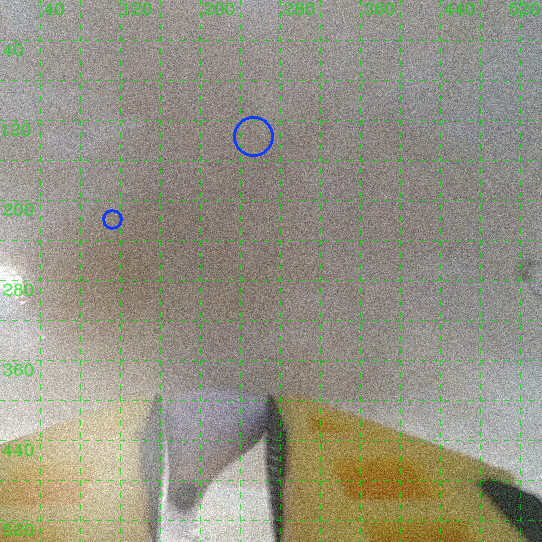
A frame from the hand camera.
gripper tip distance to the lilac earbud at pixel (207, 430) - 0.003m.
